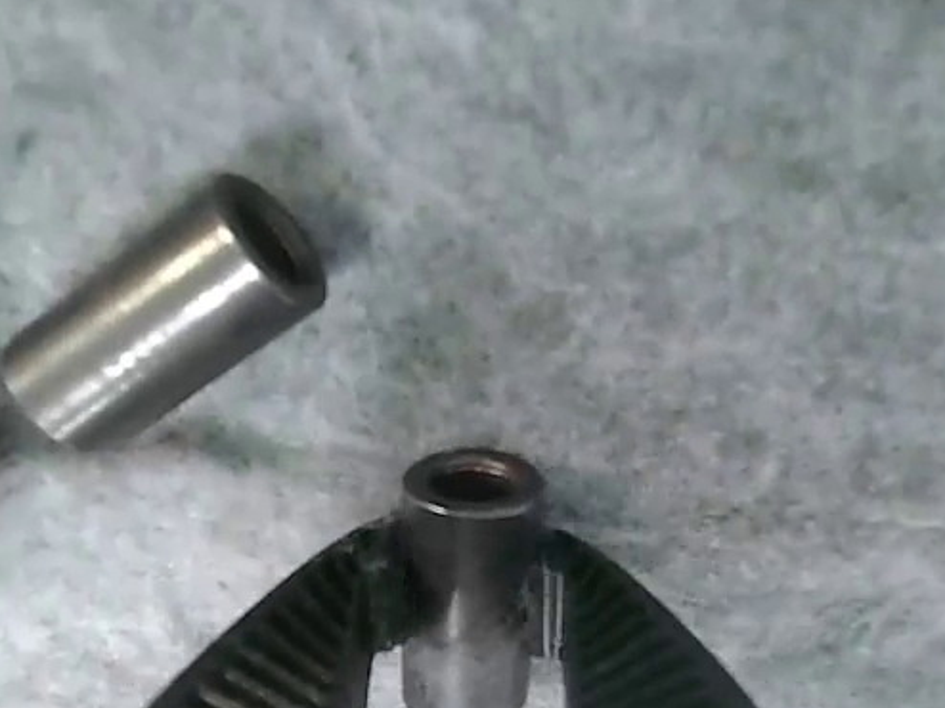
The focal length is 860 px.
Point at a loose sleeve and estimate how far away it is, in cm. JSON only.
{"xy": [163, 339], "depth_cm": 9.5}
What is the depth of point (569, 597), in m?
0.107
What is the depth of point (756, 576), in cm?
12.2
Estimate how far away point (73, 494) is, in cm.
11.9
